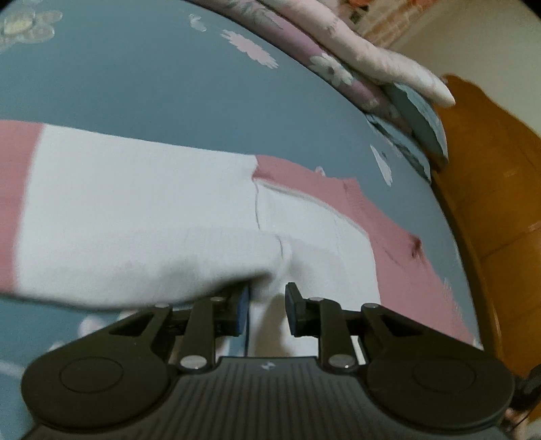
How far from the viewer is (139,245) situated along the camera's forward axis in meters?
0.131

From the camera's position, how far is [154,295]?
0.126 m

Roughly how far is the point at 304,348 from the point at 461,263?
85.4 centimetres

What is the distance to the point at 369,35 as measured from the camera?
1536 millimetres

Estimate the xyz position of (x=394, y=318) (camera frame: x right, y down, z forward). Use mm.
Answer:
(48, 34, 83)

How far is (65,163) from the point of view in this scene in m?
0.121

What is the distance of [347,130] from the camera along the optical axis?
51.5 centimetres

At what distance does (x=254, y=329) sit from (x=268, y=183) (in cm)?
13.2

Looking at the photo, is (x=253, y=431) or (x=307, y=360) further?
(x=307, y=360)

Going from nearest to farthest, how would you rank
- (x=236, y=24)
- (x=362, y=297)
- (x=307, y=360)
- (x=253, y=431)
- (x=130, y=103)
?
(x=253, y=431)
(x=307, y=360)
(x=130, y=103)
(x=362, y=297)
(x=236, y=24)

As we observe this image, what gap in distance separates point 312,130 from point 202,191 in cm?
26.9

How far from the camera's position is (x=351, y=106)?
0.710 metres

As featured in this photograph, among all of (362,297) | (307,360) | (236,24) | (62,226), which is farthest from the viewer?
(236,24)

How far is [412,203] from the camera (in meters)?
0.570

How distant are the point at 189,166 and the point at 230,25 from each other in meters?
0.568

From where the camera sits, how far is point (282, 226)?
0.215m

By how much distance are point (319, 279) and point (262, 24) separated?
73.9 centimetres

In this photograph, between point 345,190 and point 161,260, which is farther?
point 345,190

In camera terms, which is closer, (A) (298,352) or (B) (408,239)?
(A) (298,352)

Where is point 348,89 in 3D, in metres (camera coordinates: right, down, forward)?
(0.271, -0.468, 0.732)

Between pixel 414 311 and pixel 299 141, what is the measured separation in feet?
0.947

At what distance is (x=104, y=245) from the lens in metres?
0.120

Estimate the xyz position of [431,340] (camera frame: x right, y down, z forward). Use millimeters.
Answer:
(51, 35, 62)
